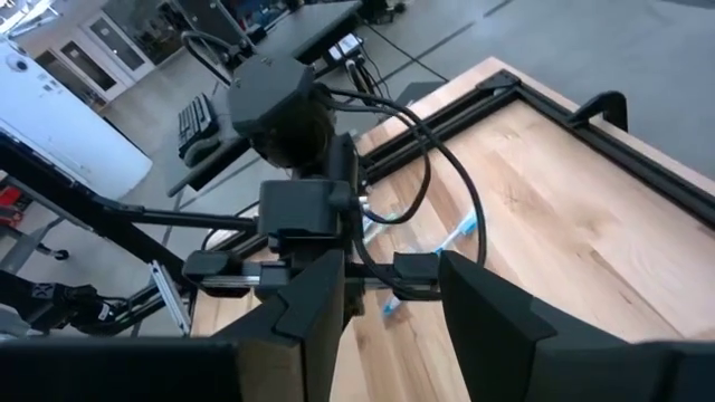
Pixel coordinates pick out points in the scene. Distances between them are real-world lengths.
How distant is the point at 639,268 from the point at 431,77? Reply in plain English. The actual distance between the point at 431,77 and the point at 639,268 is close to 248.5 cm.
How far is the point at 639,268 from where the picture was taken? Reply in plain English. The point at 639,268 sits 36.9 cm from the camera.
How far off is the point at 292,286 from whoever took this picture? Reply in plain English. In this image, the depth of the point at 292,286 is roughly 7.9 cm.
